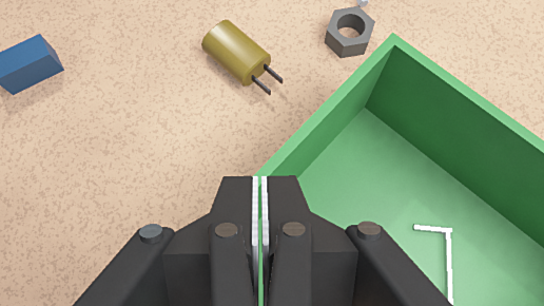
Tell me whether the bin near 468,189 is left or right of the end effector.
Horizontally, the bin near 468,189 is offset from the gripper to the right.
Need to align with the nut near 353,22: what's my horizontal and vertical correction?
To face the nut near 353,22 head-on, the hand should translate 73 mm to the right and 2 mm up.
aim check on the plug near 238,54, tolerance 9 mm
no
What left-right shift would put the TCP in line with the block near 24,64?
Measured left/right from the fingertips, the block near 24,64 sits 167 mm to the left.
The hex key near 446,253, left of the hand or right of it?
In this image, the hex key near 446,253 sits on the gripper's right.
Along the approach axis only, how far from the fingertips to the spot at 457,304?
In the pointing direction, the distance still to close between the jaws and the spot at 457,304 is 92 mm.
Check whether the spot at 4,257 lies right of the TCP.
no
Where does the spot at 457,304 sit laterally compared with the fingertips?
I need to move sideways to line up with the spot at 457,304, and the move is 123 mm to the right.
